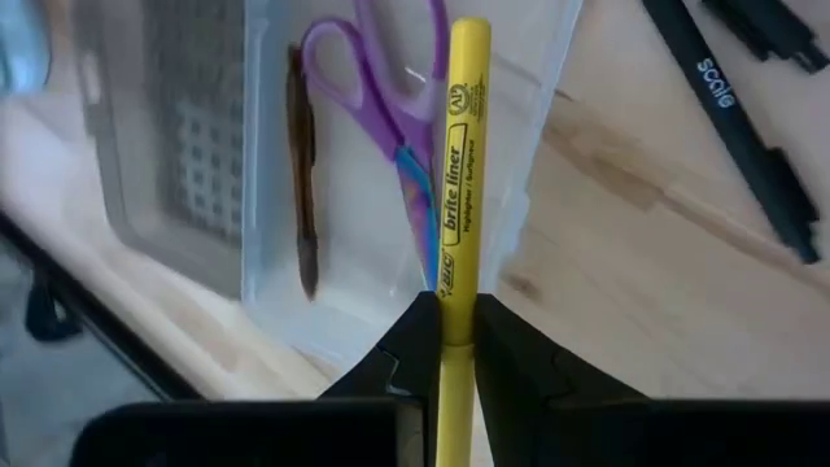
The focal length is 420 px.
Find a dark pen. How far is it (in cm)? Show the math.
Location: (302, 182)
Endpoints: (296, 45), (311, 298)
Size in pixels = √((311 - 296)² + (298 - 45)²) = 253 px
Real size ≈ 13.9 cm
Distance = focal length · real size / size in pixels = 420 · 13.9 / 253 = 23.1 cm
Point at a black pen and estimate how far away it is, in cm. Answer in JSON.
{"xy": [741, 123], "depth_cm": 14.1}
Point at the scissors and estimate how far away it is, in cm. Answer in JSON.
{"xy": [391, 117], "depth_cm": 18.8}
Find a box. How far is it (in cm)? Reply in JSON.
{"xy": [532, 117], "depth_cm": 17.2}
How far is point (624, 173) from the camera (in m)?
0.167
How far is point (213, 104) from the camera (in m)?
0.240
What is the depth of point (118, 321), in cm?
38.7
